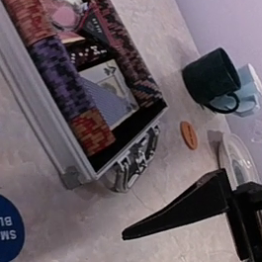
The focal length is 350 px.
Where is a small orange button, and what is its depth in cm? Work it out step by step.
Position in the image: (188, 134)
Edges: (183, 120), (195, 149)
Size in the image = √((195 − 183)² + (149 − 120)²) = 31 px
Real size ≈ 5.1 cm
Distance = focal length × real size / size in the image = 350 × 5.1 / 31 = 57.6 cm
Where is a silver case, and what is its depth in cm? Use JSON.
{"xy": [17, 66], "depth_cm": 26.9}
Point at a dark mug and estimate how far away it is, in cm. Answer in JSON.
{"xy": [210, 76], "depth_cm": 62.6}
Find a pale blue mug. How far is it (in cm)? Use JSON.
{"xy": [252, 89], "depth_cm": 65.3}
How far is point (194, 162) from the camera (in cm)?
53.8
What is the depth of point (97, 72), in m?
0.354
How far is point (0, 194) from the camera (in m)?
0.232
